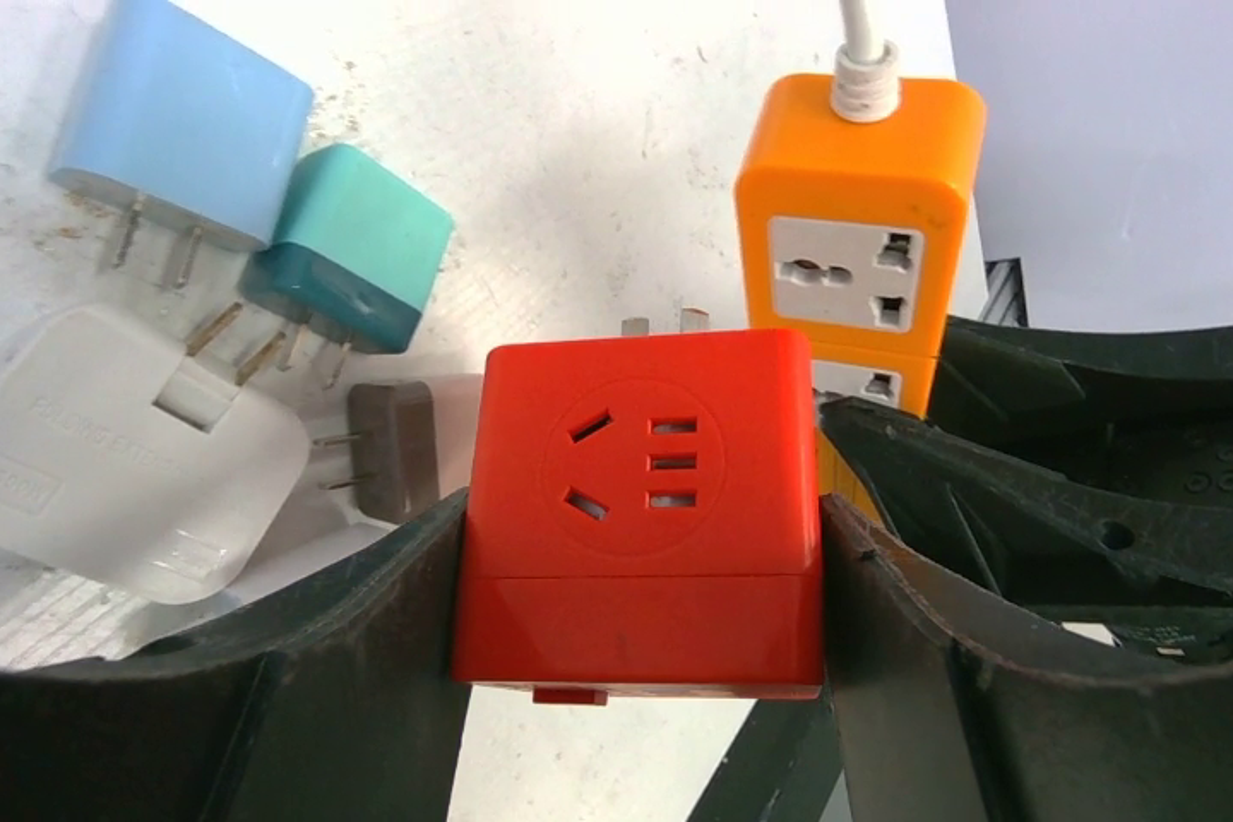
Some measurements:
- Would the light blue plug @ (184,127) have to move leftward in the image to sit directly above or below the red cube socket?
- No.
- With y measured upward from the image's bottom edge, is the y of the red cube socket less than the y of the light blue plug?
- Yes.
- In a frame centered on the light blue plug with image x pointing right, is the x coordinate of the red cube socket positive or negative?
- Positive.
